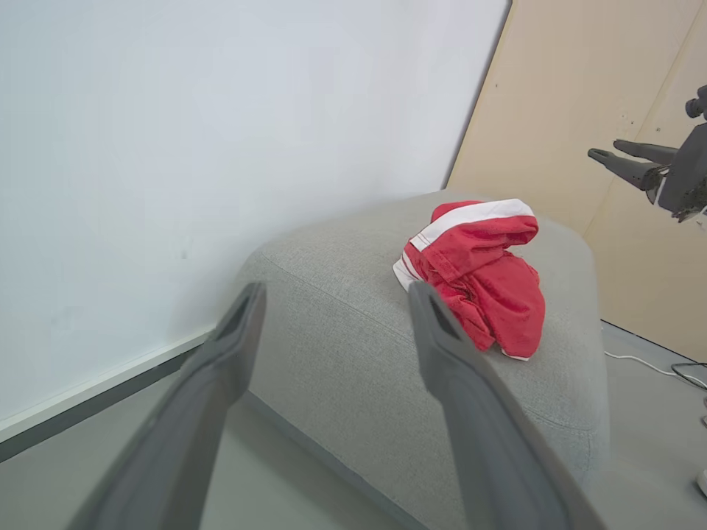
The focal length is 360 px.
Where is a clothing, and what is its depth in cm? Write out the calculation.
Pixel: (481, 271)
Endpoints: (431, 218), (544, 311)
Apparent size = √((544 - 431)² + (311 - 218)²) = 146 px
Real size ≈ 17.9 cm
Distance = focal length × real size / apparent size = 360 × 17.9 / 146 = 44.1 cm
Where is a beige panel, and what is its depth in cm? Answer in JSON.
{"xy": [599, 88], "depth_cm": 115.7}
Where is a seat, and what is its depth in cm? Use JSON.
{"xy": [340, 324], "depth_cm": 46.7}
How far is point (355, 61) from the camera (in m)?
0.724
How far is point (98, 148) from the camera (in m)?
0.415
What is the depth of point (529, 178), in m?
1.326
